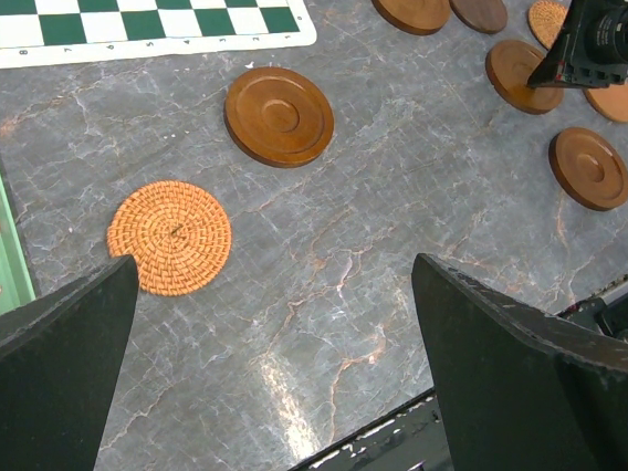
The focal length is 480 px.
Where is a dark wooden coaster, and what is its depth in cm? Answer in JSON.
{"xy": [278, 111], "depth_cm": 47.1}
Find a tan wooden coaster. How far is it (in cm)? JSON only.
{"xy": [547, 11], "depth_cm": 68.5}
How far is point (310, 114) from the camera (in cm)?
47.6
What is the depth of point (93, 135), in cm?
41.0
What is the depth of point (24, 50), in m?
0.421
